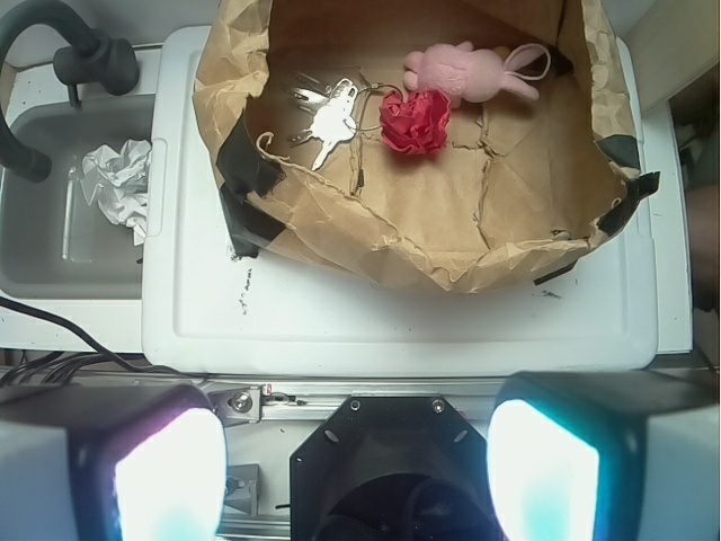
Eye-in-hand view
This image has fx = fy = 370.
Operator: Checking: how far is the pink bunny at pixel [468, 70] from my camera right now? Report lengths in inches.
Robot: Close to 10.5 inches.
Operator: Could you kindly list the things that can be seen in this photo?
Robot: In view are a brown paper container with black tape, a bunch of keys, a crumpled red flower-like item, a pink bunny toy, a white lid or board, a grey sink and faucet, crumpled white paper, some dark cables and parts of the gripper.
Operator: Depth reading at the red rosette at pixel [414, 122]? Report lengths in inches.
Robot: Estimated at 10.4 inches.
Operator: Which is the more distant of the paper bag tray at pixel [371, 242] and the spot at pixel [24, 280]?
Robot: The spot at pixel [24, 280] is the more distant one.
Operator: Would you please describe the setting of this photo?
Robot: It looks like a small mock kitchen counter with a white surface and a grey sink on the left.
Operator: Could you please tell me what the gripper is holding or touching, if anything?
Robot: The gripper doesn't appear to be holding or touching anything.
